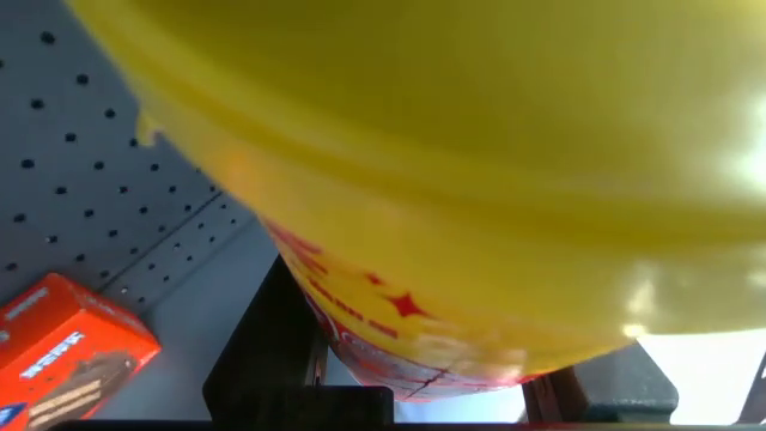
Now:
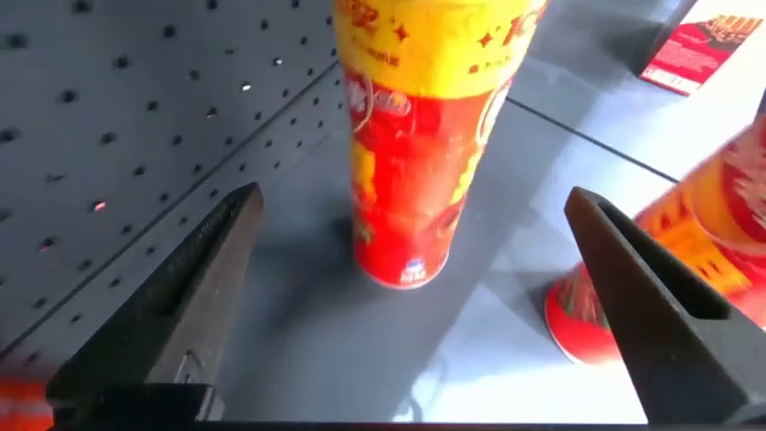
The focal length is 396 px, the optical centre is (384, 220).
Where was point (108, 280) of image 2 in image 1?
[173, 245]
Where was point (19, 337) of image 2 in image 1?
[119, 275]
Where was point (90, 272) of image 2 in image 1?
[163, 237]
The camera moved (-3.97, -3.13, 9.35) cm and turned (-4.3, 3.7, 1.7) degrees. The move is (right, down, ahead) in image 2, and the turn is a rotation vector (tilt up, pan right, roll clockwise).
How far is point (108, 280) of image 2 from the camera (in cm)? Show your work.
Same point in image 1: (173, 245)
Lens distortion: small
Corrected for the turn = (173, 245) rotated by (4.3, -3.7, -1.7) degrees = (140, 222)
Shift in y = 222 - 280 = -58 px
Pixels from centre = 222 - 220 = 2 px
Depth = (focal length × move down - pixels from centre × move ahead) / shift = (396 × (-3.13) - 2 × 9.35) / (-58) = (-1239.48 - 18.7) / (-58) = -1258.18 / (-58) = 21.7 cm
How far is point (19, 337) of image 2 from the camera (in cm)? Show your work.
Same point in image 1: (119, 275)
Lens distortion: small
Corrected for the turn = (119, 275) rotated by (4.3, -3.7, -1.7) degrees = (84, 255)
Shift in y = 255 - 337 = -82 px
Pixels from centre = 255 - 220 = 35 px
Depth = (focal length × move down - pixels from centre × move ahead) / shift = (396 × (-3.13) - 35 × 9.35) / (-82) = (-1239.48 - 327.25) / (-82) = -1566.73 / (-82) = 19.1 cm
